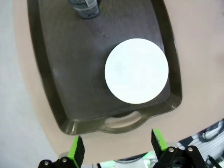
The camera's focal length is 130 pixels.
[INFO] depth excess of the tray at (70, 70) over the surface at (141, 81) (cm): 4.1
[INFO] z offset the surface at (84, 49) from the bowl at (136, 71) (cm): 3.7
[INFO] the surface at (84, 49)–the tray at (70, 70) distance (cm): 5.2
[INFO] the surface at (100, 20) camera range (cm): 23.4
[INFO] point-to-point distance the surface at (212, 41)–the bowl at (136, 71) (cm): 26.2
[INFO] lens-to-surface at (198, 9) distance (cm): 23.5
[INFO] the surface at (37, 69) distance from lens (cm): 25.0
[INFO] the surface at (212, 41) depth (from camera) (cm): 25.7
